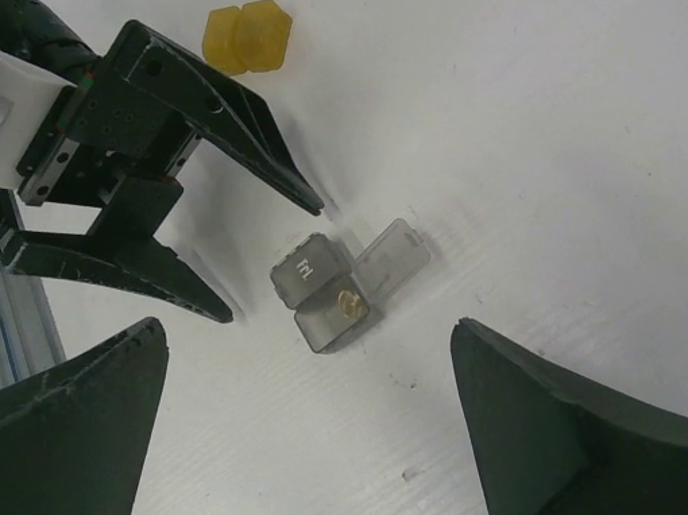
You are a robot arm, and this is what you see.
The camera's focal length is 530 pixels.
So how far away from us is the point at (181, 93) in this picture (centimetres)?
Depth: 24 cm.
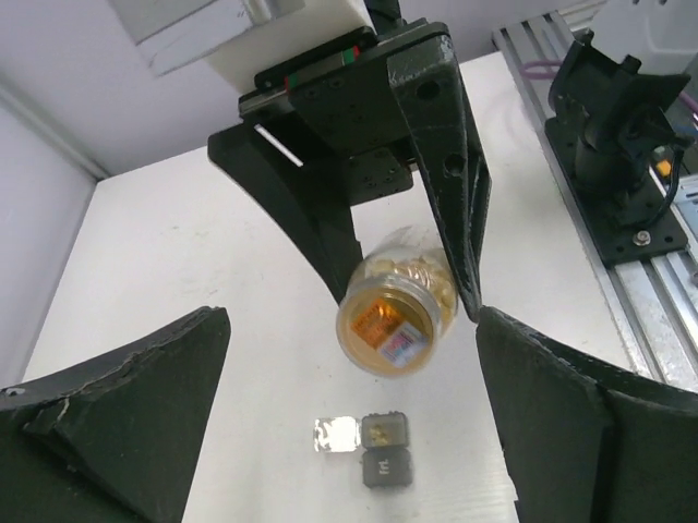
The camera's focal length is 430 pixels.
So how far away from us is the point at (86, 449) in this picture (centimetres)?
Depth: 7 cm.
